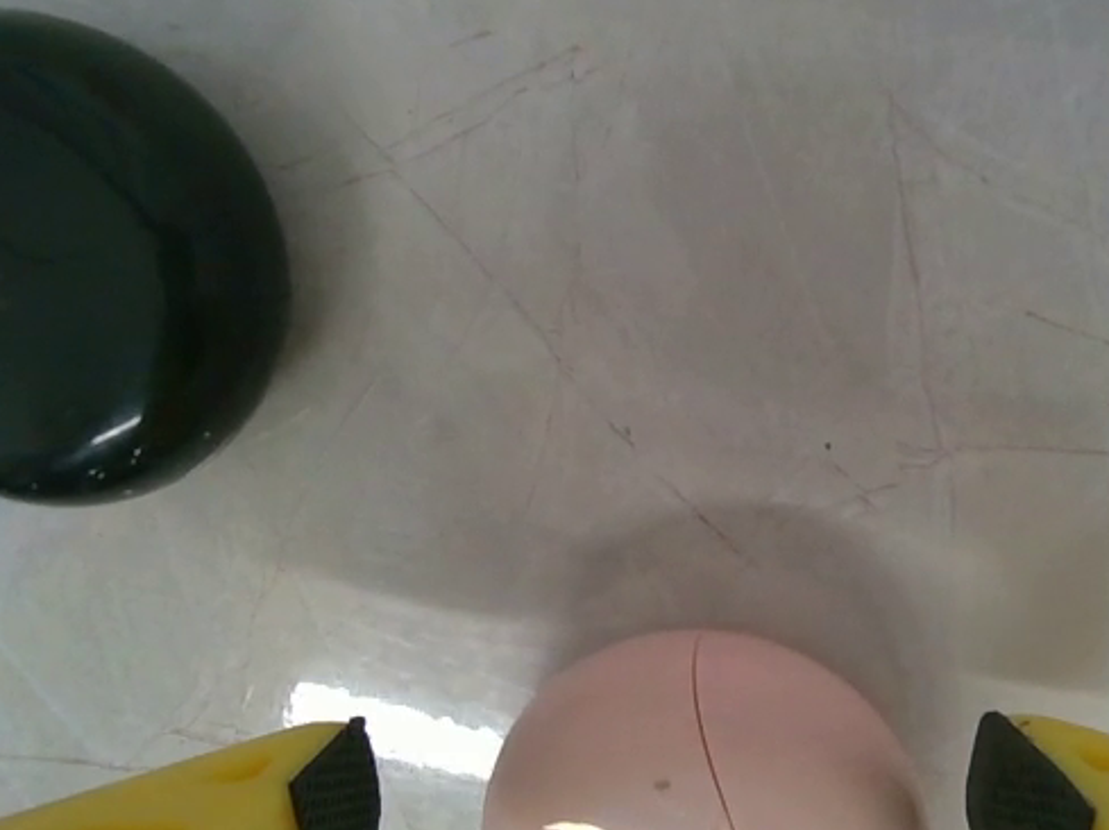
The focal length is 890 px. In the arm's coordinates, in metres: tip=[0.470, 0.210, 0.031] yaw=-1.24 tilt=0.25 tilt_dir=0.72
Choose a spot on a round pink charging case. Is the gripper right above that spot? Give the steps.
Round pink charging case: pixel (708, 801)
Spot straight below the gripper: (670, 765)
Error right in the picture ≈ 0.004 m
Error up in the picture ≈ 0.000 m
Picture right, in the arm's axes = (cos(yaw), sin(yaw)) = (cos(-1.24), sin(-1.24)) = (0.325, -0.946)
Picture up, in the arm's axes = (-sin(yaw), cos(yaw)) = (0.946, 0.325)
Move = error right × picture right + error up × picture up = 0.004 × (0.325, -0.946) + 0.000 × (0.946, 0.325) = (0.001, -0.004) m
Target = tip + move = (0.470, 0.210) + (0.001, -0.004) = (0.471, 0.206) m
Distance to move = √(0.001² + (-0.004)²) = 0.004 m
Lined up (within 0.02 m)? 0.004 < 0.02, so yes
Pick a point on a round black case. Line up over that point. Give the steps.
Round black case: pixel (100, 257)
Spot straight below the gripper: (670, 765)
Error right in the picture ≈ -0.053 m
Error up in the picture ≈ 0.053 m
Picture right, in the arm's axes = (cos(yaw), sin(yaw)) = (cos(-1.24), sin(-1.24)) = (0.325, -0.946)
Picture up, in the arm's axes = (-sin(yaw), cos(yaw)) = (0.946, 0.325)
Move = error right × picture right + error up × picture up = -0.053 × (0.325, -0.946) + 0.053 × (0.946, 0.325) = (0.033, 0.067) m
Target = tip + move = (0.470, 0.210) + (0.033, 0.067) = (0.503, 0.277) m
Distance to move = √(0.033² + 0.067²) = 0.075 m
Already lined up (within 0.02 m)? 0.075 ≥ 0.02, so no
